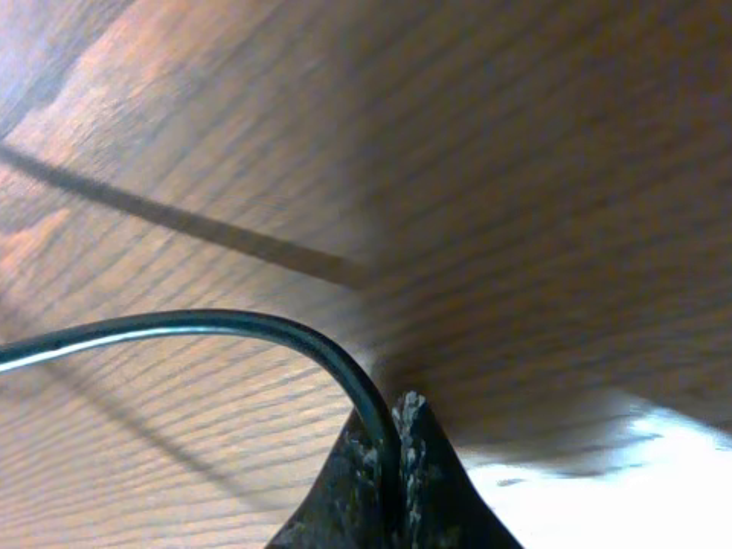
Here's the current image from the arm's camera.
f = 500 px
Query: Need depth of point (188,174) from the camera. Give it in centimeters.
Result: 9.8 cm
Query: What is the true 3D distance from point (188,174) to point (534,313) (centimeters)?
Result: 7.0 cm
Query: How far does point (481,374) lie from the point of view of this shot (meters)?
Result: 0.086 m
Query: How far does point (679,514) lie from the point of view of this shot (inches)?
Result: 3.1 in
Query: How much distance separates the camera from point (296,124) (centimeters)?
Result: 8.4 cm
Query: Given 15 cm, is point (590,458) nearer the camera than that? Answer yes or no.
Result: yes
